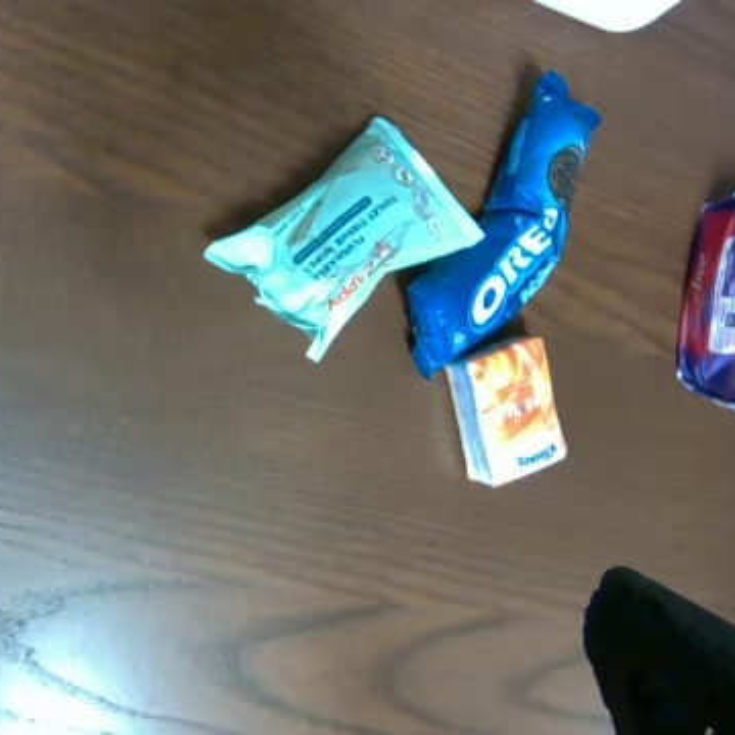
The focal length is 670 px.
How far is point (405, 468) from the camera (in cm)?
37.9
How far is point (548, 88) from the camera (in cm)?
36.4
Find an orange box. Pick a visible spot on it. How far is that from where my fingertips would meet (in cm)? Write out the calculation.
Where the fingertips would meet: at (262, 603), depth ≈ 9.5 cm
Orange box: at (501, 386), depth ≈ 36.1 cm
Forward = object depth - fingertip depth = 36.1 - 9.5 = 26.6 cm
Right of the fingertips ≈ 12.8 cm
Down from the fingertips ≈ -2.4 cm
Distance = √(forward² + right² + down²) = √(26.6² + 12.8² + (-2.4)²) = 29.6 cm
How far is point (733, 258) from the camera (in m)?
0.40
